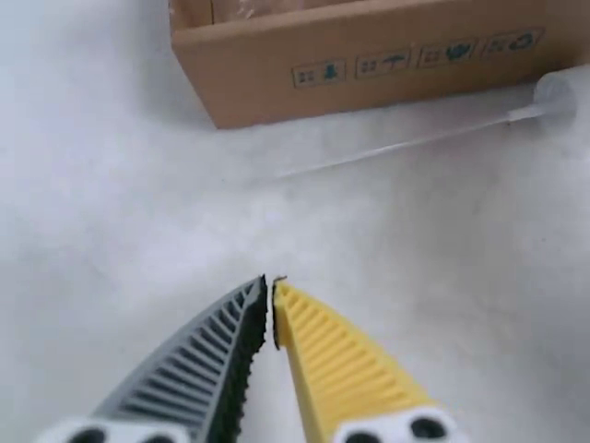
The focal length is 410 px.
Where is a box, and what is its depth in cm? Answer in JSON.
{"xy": [369, 50], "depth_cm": 17.3}
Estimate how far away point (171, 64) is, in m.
0.250
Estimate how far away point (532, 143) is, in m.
0.207
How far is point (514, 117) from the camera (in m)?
0.209
